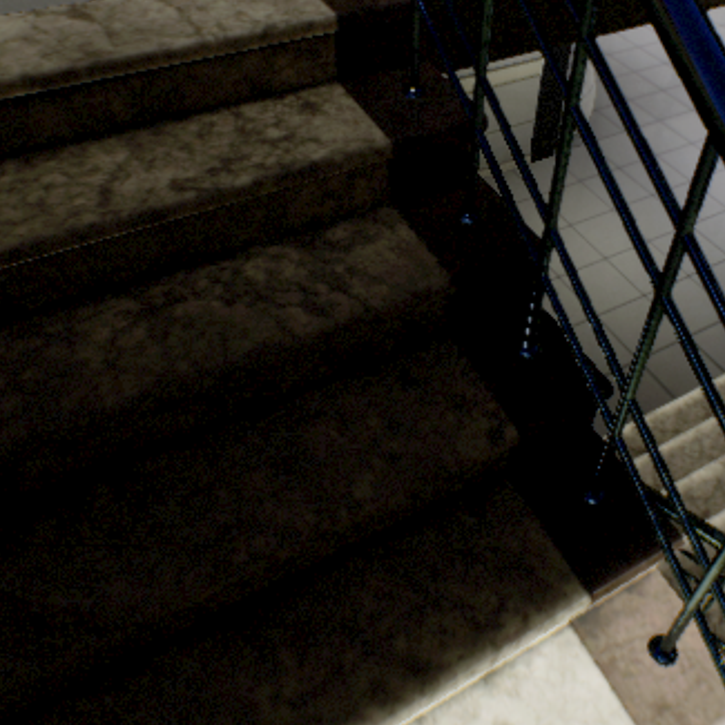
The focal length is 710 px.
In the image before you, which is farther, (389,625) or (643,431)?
(389,625)

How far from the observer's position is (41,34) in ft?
4.72

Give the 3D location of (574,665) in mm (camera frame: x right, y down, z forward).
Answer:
(426, 581, 1497)

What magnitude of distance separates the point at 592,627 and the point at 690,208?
967mm

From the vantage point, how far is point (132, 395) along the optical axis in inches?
51.1

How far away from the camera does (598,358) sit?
5.29 metres

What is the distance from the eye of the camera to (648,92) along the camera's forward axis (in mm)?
7659

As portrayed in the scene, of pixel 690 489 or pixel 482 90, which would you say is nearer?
pixel 482 90

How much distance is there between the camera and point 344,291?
143 cm

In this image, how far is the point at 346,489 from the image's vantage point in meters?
1.36

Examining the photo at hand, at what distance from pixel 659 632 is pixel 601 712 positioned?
202 mm

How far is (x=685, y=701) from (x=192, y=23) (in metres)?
1.68

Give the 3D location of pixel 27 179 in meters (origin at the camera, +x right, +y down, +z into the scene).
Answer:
(-0.64, -0.36, 1.41)

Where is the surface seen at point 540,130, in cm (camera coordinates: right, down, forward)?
(176, -228, 659)

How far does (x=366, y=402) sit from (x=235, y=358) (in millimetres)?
291

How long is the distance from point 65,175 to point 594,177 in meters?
6.17

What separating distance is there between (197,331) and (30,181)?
442mm

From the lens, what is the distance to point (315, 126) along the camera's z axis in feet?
4.94

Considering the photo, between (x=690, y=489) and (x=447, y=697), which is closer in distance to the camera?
(x=447, y=697)

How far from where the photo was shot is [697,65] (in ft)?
2.55

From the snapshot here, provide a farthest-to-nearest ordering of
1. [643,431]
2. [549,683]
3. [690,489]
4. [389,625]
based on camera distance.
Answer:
[690,489]
[549,683]
[389,625]
[643,431]

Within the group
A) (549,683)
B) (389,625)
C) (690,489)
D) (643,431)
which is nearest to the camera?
(643,431)

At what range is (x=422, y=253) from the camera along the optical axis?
1.49 metres
